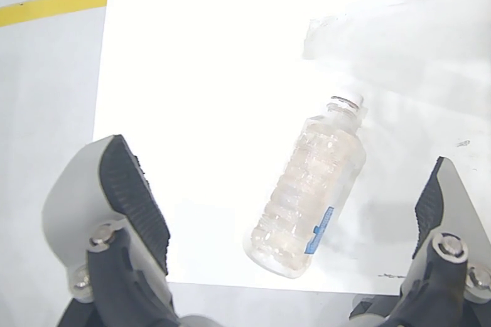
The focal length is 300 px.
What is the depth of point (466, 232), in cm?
9.4
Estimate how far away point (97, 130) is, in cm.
38.0
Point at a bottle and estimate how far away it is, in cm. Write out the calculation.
Position in the image: (306, 197)
Opposite edges: (271, 271), (357, 96)
Apparent size = sqrt((357 - 271)^2 + (271 - 96)^2) = 195 px
Real size: about 17.0 cm
Distance from the camera = focal length * real size / apparent size = 300 * 17.0 / 195 = 26.2 cm
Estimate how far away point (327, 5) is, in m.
0.345
